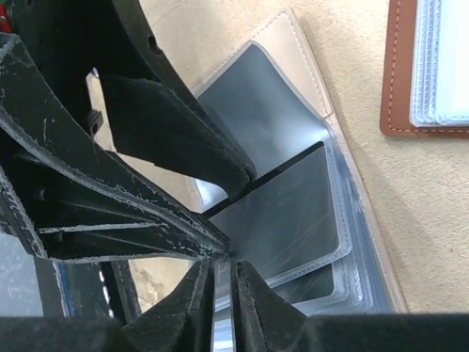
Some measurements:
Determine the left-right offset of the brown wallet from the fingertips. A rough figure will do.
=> Something like 7 centimetres right.
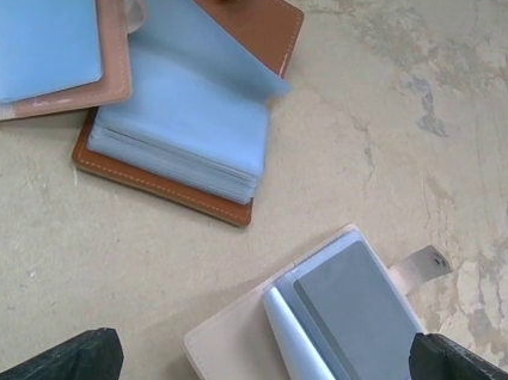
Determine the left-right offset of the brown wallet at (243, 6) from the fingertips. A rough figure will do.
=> Something like 2 centimetres left.
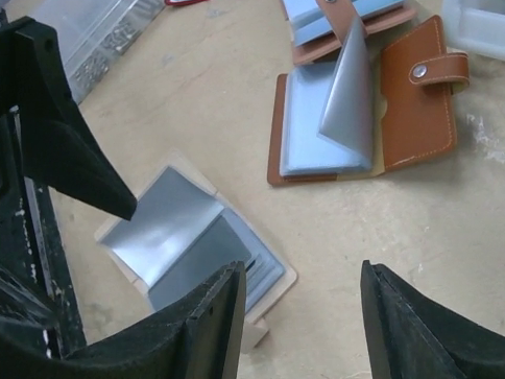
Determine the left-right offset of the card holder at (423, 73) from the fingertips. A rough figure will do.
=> Something like 8 centimetres right.
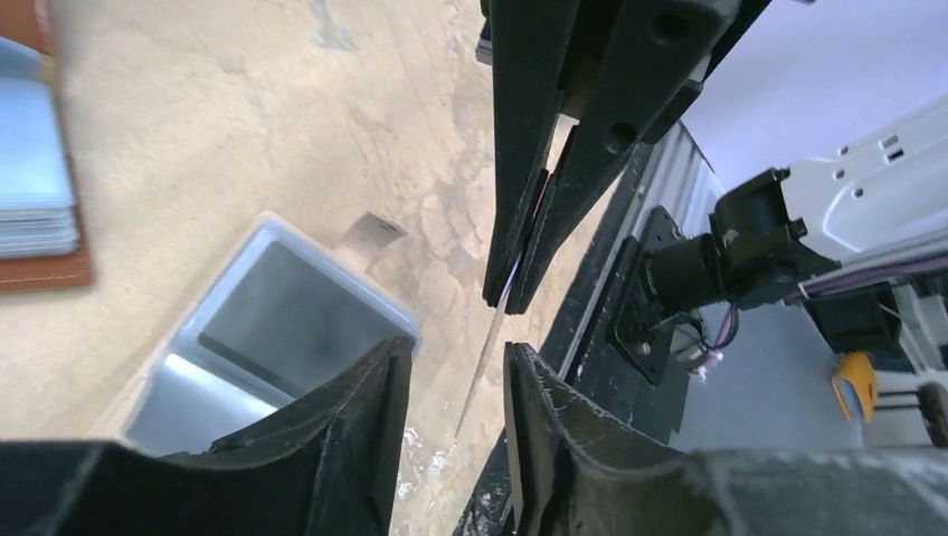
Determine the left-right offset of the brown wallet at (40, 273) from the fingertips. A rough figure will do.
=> Something like 15 centimetres left.
